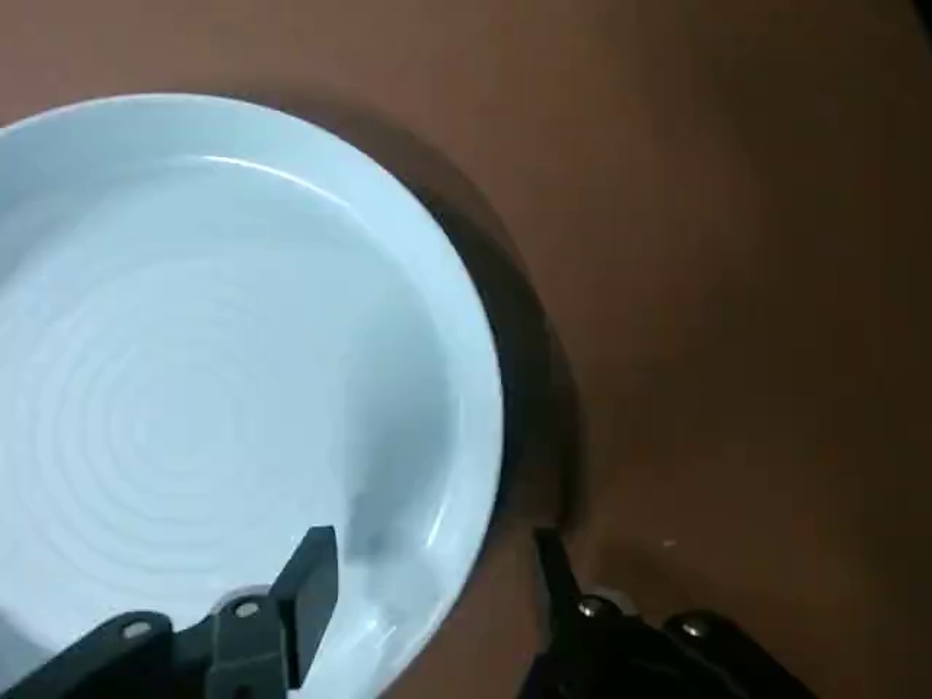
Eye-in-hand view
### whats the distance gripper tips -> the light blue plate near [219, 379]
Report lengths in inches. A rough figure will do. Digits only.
3

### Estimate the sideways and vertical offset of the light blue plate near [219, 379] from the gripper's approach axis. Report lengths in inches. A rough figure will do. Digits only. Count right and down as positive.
-2, -2

